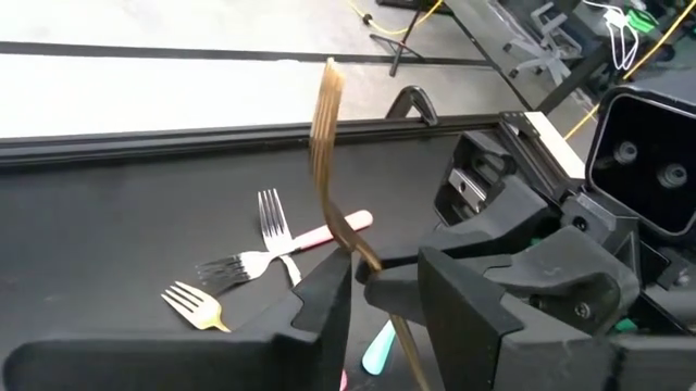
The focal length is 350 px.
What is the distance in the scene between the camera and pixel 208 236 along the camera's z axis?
331mm

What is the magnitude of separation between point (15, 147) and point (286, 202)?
0.789ft

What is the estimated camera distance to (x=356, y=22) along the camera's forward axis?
234.0cm

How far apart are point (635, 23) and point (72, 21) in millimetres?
2656

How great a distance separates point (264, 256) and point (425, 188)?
0.235 m

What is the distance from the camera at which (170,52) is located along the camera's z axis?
1595 mm

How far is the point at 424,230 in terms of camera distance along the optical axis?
42.7 cm

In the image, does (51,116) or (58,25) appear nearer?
(51,116)

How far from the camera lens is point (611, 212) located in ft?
0.434

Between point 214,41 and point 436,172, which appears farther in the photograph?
point 214,41

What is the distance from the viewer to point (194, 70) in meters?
1.586

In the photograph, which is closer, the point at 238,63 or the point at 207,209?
the point at 207,209

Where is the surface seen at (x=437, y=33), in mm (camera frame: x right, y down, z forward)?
(684, -1311, 2762)

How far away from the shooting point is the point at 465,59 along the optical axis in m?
2.677

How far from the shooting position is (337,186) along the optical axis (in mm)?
420

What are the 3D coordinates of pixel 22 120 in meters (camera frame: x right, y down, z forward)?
(-1.120, -0.270, 1.188)

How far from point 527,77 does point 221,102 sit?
8.213 feet
